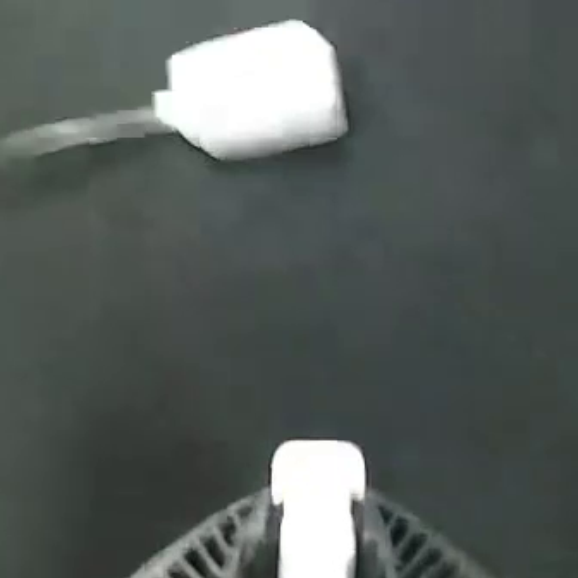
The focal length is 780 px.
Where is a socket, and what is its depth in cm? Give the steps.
Pixel: (253, 88)
Edge pixels: (158, 114), (339, 74)
Size in pixels = sqrt((339 - 158)^2 + (114 - 74)^2) = 185 px
Physical size ≈ 6.7 cm
Distance = focal length * physical size / size in pixels = 780 * 6.7 / 185 = 28.2 cm
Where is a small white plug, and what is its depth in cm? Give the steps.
Pixel: (317, 542)
Edge pixels: (277, 558), (356, 558)
Size in pixels = 356 - 277 = 79 px
Physical size ≈ 1.2 cm
Distance = focal length * physical size / size in pixels = 780 * 1.2 / 79 = 11.8 cm
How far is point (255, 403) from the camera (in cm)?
25.2
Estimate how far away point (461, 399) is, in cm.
24.4
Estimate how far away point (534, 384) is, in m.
0.242
